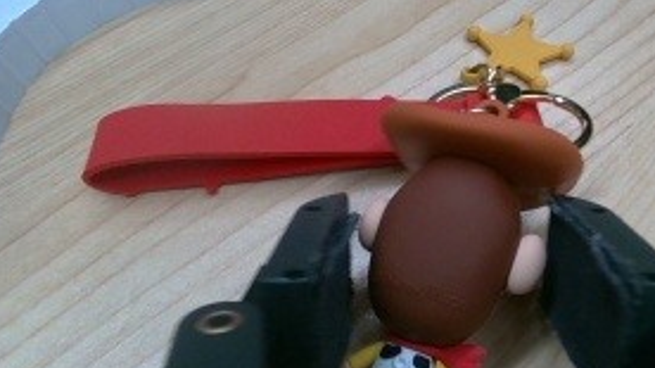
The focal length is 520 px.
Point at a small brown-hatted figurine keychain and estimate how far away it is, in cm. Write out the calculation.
Pixel: (487, 162)
Opposite edges: (360, 234), (538, 273)
Size in pixels = sqrt((538 - 360)^2 + (273 - 234)^2) = 182 px
Real size: about 3.1 cm
Depth = focal length * real size / size in pixels = 520 * 3.1 / 182 = 8.9 cm
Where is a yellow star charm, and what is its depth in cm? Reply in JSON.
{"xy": [518, 53], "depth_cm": 14.5}
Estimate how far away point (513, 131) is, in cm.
8.2
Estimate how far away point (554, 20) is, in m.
0.155
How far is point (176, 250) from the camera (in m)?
0.118
